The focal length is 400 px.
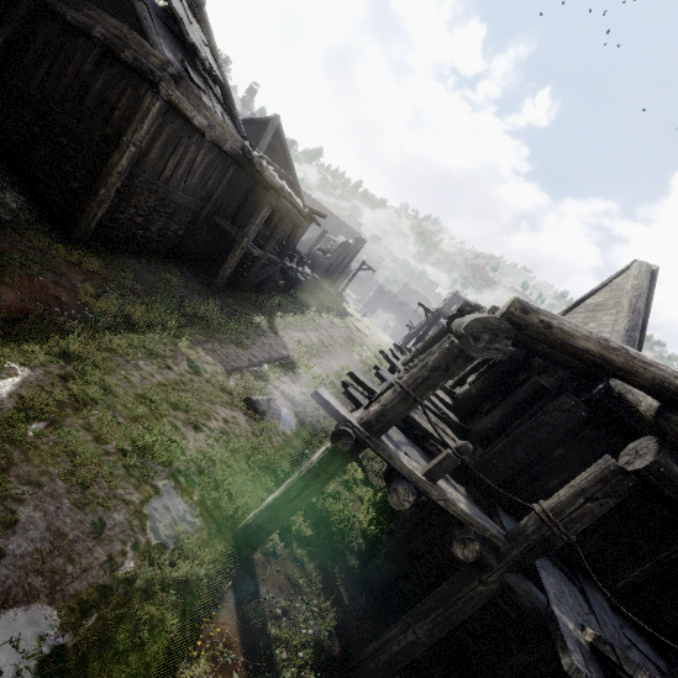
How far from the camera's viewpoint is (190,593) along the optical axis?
4740mm

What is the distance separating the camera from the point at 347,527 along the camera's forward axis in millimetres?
7872

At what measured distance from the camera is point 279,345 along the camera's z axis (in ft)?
49.9

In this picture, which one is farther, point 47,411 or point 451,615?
point 47,411

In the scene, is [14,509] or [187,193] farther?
[187,193]

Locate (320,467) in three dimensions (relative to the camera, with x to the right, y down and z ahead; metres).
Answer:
(-0.28, 1.84, 5.62)

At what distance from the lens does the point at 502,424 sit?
9044 mm

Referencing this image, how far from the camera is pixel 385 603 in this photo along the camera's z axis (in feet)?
24.2

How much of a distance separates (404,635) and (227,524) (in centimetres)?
290

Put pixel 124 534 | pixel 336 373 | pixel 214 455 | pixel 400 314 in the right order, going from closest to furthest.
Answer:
pixel 124 534 → pixel 214 455 → pixel 336 373 → pixel 400 314

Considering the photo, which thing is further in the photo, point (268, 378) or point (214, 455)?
point (268, 378)

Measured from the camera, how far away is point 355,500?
9.74 metres

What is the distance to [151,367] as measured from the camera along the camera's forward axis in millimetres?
8142

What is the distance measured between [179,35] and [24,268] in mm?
8942

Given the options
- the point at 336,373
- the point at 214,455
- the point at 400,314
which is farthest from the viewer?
the point at 400,314

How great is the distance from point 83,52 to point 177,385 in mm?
9876

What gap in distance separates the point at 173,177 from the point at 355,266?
42.6 metres

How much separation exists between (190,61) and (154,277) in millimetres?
7045

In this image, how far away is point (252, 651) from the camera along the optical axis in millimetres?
4948

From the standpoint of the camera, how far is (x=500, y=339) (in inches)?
192

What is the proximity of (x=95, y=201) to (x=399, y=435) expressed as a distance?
10.1 m

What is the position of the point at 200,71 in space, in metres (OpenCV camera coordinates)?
(-4.41, -8.49, 12.37)

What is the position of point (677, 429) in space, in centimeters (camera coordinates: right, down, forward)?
(378, 101, 462)
